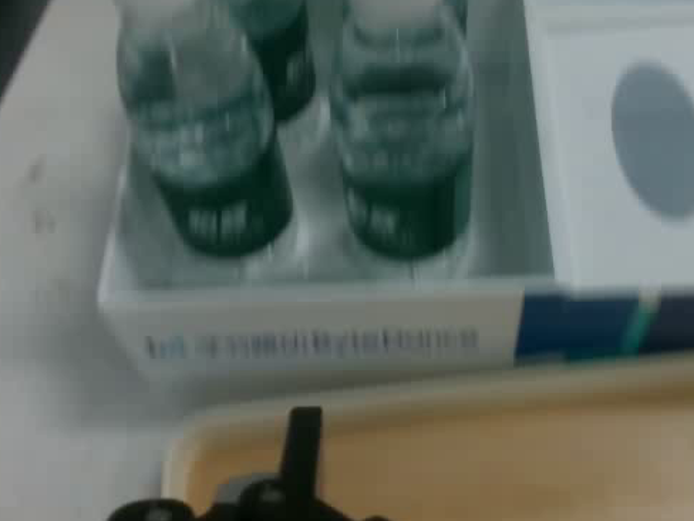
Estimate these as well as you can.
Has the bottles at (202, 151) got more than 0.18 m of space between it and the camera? yes
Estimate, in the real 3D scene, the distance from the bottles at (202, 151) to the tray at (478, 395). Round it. 0.17 m
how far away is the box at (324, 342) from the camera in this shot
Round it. Around 0.39 m.
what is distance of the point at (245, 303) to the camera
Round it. Close to 0.36 m.
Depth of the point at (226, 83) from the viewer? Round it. Looks like 0.34 m.
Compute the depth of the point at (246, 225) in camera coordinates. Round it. 0.40 m from the camera.
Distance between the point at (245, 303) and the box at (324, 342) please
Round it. It comes to 0.05 m.
